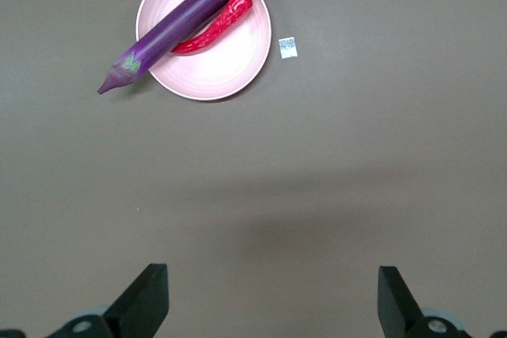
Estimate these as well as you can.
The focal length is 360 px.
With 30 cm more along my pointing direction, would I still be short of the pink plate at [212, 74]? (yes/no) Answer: Yes.
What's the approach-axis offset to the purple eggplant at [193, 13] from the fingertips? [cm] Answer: 35.7 cm.
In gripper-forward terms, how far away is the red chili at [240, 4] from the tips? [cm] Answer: 37.1 cm.
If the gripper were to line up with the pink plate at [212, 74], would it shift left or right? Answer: Left.
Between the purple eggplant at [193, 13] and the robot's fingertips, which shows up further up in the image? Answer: The purple eggplant at [193, 13].
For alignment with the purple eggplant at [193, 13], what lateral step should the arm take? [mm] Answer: 137 mm left.
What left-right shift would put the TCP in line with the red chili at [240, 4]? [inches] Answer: 2.8 in left.
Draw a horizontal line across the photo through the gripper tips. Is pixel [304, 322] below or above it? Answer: Below.
